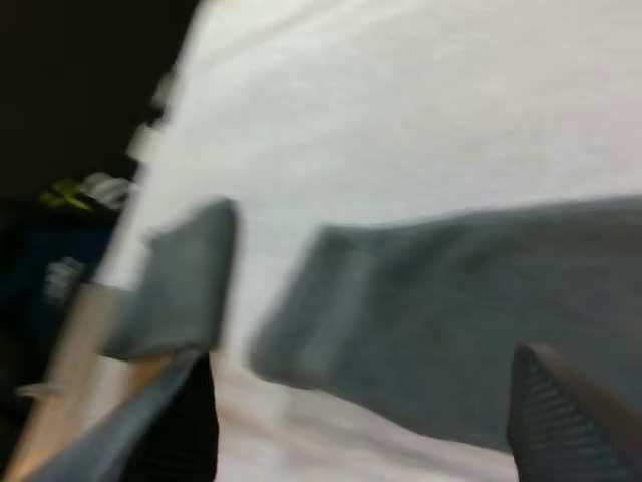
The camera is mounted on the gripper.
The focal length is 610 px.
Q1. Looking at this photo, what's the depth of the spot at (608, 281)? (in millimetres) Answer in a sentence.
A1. The depth of the spot at (608, 281) is 322 mm.

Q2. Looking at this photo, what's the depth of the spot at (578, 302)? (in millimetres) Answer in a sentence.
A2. The depth of the spot at (578, 302) is 329 mm.

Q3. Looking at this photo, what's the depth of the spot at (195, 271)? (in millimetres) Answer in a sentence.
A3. The depth of the spot at (195, 271) is 563 mm.

